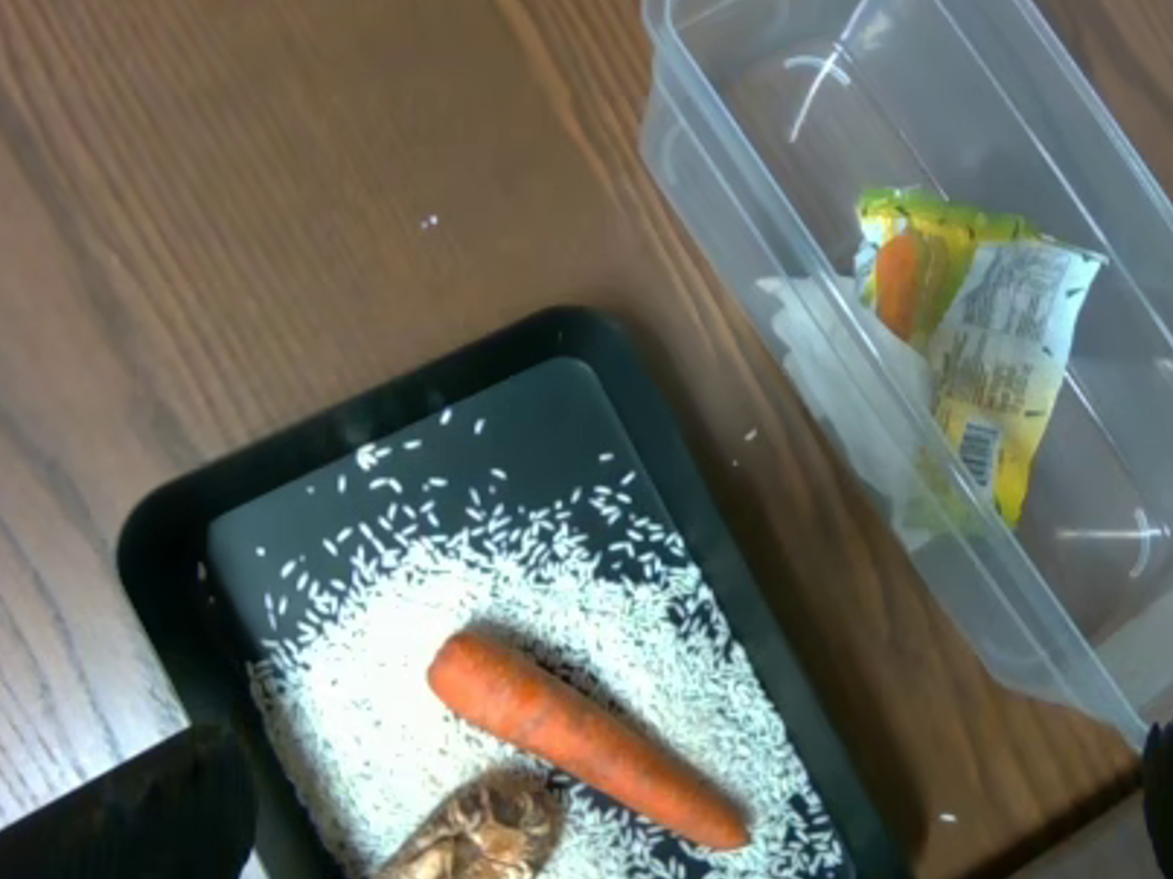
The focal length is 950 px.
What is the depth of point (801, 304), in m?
0.352
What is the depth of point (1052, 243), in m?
0.376
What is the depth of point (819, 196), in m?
0.426
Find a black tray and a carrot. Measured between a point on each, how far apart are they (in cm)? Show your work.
Black tray: pixel (213, 510), depth ≈ 34.0 cm
Carrot: pixel (493, 682), depth ≈ 33.2 cm
Difference across the image ≈ 11.9 cm
Depth difference = 34.0 - 33.2 = 0.8 cm
Distance = √(difference across the image² + depth difference²) = √(11.9² + 0.8²) = 11.9 cm
